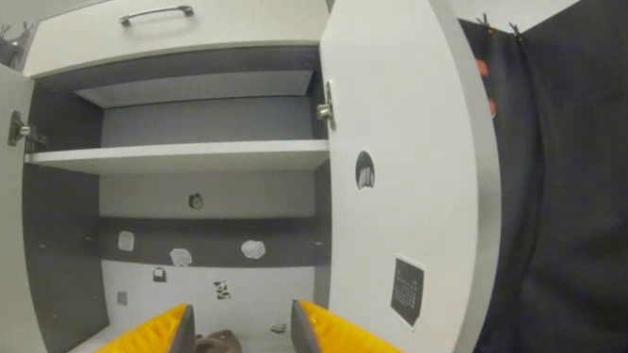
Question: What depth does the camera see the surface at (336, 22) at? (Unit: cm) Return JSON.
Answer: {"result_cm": 28.3}

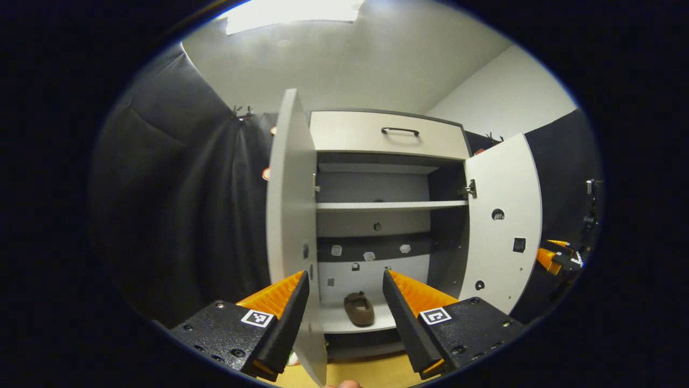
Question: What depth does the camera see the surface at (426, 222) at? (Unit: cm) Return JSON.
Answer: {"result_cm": 68.1}

